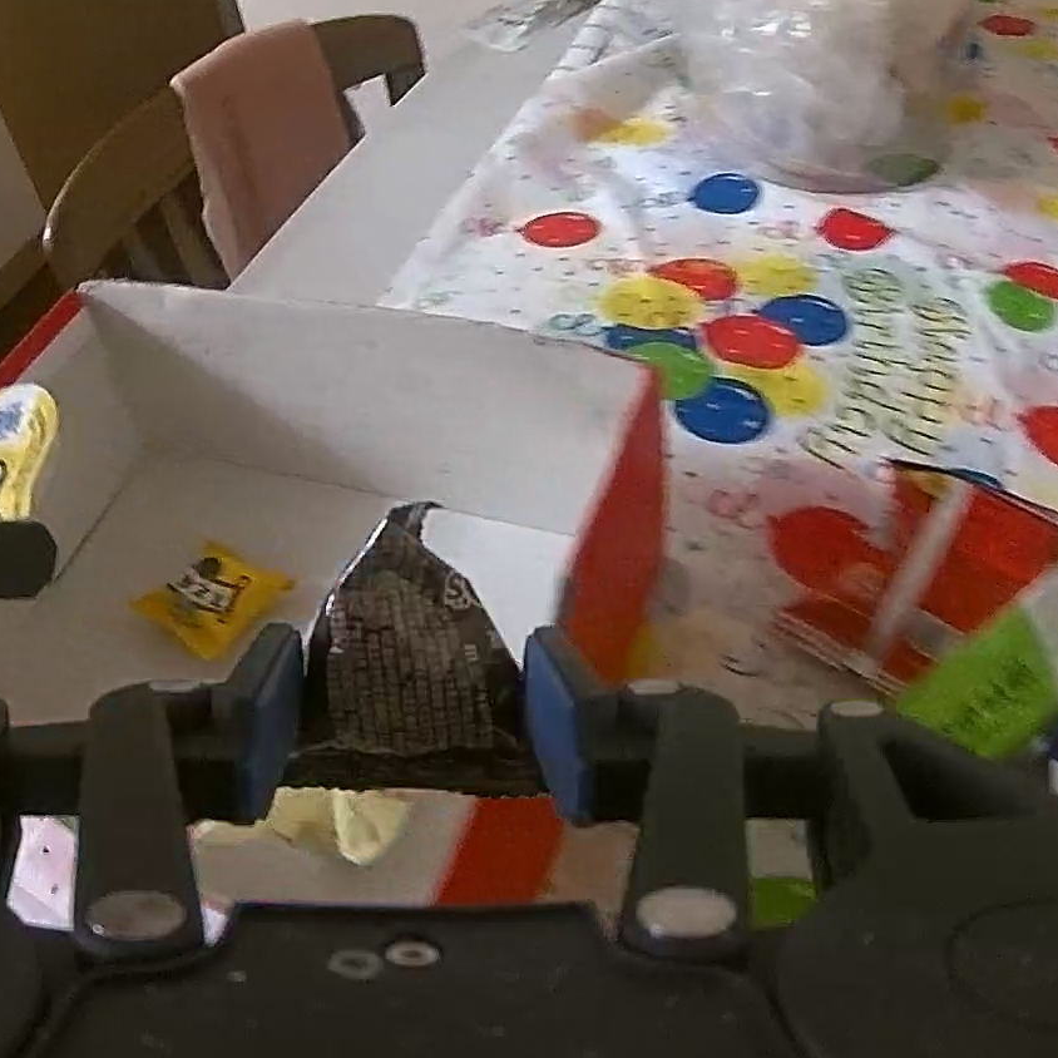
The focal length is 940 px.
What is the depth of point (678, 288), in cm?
50.7
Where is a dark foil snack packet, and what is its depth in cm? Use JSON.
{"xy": [411, 654], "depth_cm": 13.7}
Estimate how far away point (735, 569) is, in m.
0.372
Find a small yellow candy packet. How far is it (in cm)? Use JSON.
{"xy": [211, 594], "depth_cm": 38.6}
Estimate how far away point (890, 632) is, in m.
0.314
